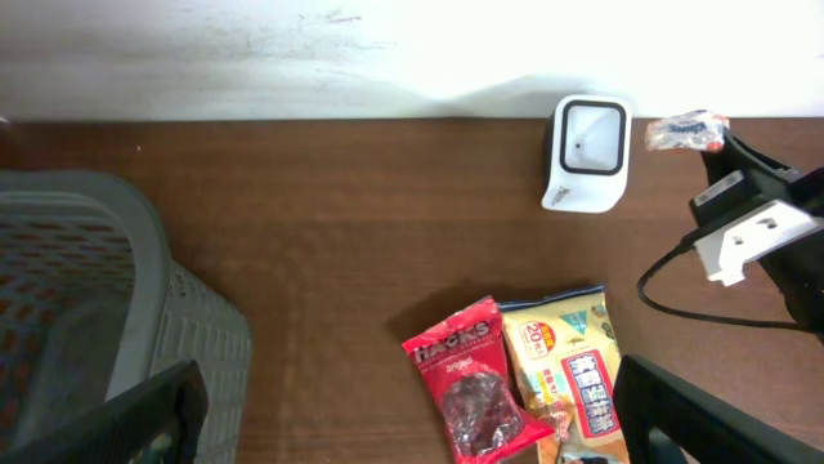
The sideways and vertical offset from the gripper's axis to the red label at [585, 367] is 18.6 cm right and 25.7 cm down.
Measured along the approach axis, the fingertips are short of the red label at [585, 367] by 27.0 cm.
